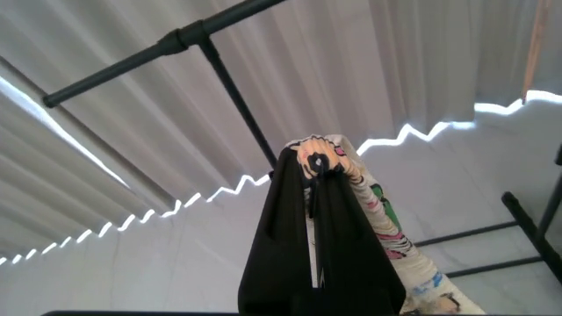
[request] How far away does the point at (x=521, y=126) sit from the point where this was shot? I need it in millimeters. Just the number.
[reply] 1296
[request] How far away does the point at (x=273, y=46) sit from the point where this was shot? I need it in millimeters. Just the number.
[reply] 1097
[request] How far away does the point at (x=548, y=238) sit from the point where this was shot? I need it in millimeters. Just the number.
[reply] 1018
